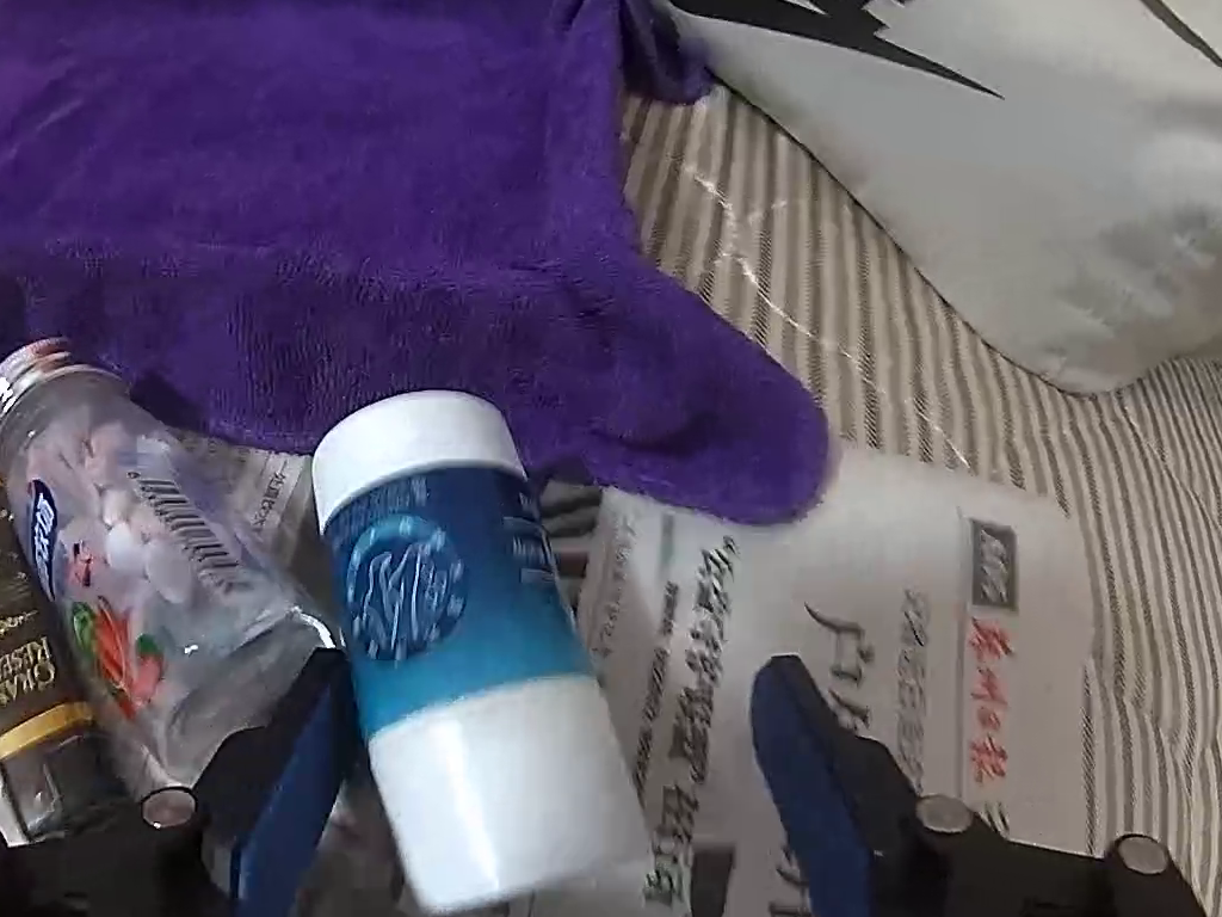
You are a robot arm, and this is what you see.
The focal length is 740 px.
the bottle grip opening - 3.2 cm
the bottle z distance from camera - 9.2 cm
